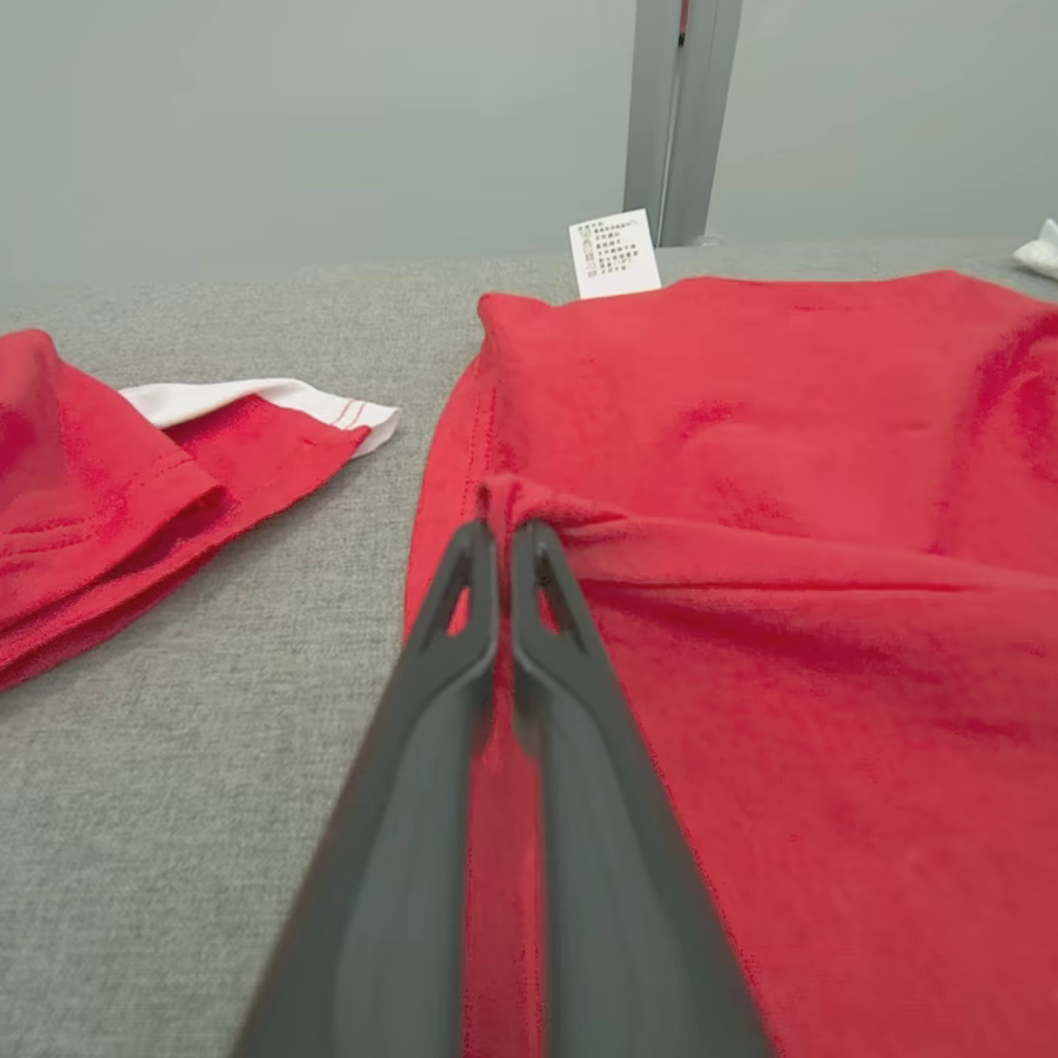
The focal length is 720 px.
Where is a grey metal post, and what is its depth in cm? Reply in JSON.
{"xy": [689, 122], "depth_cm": 54.9}
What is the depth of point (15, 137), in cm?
55.4
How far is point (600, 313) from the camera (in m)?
0.212
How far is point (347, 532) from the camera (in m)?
0.180
